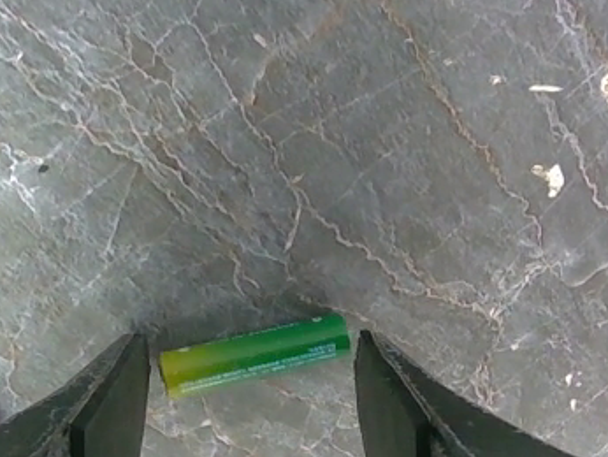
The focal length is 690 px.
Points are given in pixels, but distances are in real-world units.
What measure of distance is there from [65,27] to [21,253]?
0.045 m

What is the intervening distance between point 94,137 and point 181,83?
0.020m

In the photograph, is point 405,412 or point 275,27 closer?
point 405,412

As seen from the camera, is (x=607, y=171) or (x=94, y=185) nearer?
(x=94, y=185)

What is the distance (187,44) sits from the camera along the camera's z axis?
128 mm

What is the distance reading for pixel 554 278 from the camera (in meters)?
0.181

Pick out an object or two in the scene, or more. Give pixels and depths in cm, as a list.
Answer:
- green battery (253, 354): 15.4 cm

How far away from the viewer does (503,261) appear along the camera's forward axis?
0.173 metres

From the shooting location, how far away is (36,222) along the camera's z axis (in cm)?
13.1

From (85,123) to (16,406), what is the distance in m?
0.065

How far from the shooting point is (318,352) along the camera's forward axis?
159 mm

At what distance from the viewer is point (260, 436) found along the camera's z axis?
0.560 ft

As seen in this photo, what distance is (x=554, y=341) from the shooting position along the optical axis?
19.1 cm

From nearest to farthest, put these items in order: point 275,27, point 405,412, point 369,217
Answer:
point 405,412 → point 275,27 → point 369,217

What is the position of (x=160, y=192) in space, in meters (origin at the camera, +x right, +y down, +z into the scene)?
(-0.029, -0.007, 0.137)

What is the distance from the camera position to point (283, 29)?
13.3 cm

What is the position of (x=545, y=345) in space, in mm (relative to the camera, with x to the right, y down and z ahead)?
(66, 32, 190)

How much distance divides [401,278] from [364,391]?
0.037 metres
